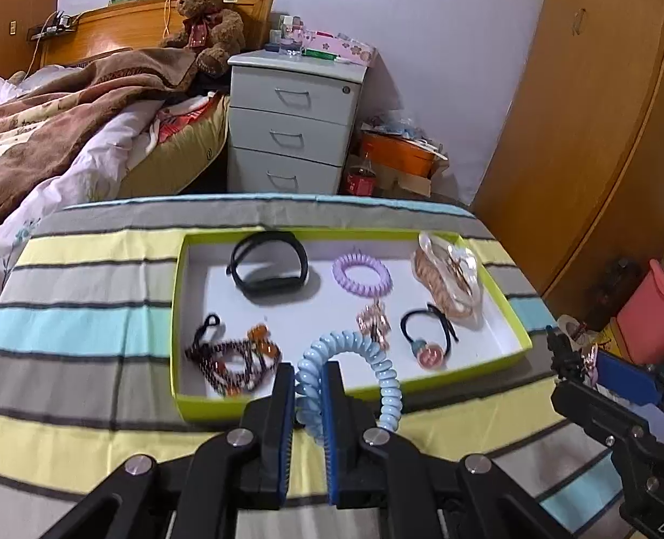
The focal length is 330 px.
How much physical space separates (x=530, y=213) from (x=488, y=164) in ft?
1.87

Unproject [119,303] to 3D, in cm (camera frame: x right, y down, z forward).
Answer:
(-17.0, 2.6, 22.7)

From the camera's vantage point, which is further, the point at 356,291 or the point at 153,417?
the point at 356,291

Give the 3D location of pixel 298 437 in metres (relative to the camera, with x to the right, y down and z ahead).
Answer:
(-0.020, 0.105, 0.187)

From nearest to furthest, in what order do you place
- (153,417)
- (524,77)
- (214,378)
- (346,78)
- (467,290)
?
(153,417) < (214,378) < (467,290) < (346,78) < (524,77)

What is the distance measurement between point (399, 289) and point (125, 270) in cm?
25.0

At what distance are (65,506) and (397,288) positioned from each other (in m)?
0.32

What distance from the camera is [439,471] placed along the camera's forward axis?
0.07 m

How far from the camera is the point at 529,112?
37.18 inches

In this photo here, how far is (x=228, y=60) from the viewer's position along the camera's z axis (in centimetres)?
80.1

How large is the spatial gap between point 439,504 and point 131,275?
0.918 feet

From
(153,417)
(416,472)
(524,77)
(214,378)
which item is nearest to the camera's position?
(416,472)

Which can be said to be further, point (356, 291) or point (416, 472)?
point (356, 291)

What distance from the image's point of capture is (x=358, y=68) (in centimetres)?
96.2

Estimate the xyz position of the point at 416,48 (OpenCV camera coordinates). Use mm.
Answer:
(356, -895, 1096)

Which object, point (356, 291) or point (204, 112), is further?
point (204, 112)

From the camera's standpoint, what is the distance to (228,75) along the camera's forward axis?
907 mm

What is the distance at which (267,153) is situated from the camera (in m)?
1.01

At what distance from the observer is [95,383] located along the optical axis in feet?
0.57

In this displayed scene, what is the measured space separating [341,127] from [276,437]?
970 millimetres

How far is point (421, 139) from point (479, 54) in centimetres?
47.6

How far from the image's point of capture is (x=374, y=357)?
14.1cm

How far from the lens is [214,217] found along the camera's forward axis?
32.9 centimetres
